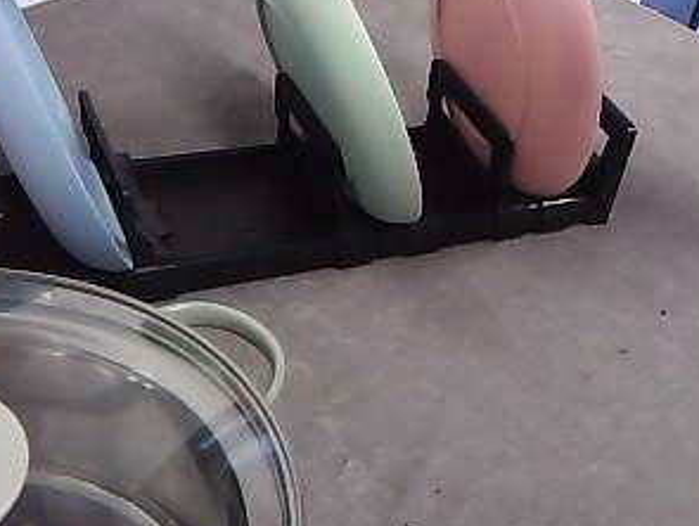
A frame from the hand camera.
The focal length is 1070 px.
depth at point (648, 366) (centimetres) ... 64
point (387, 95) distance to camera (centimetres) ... 61
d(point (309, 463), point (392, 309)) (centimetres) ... 13
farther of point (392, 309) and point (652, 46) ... point (652, 46)
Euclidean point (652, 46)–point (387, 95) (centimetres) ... 46
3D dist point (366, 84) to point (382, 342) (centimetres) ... 15
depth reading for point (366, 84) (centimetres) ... 60
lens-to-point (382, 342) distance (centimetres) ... 64
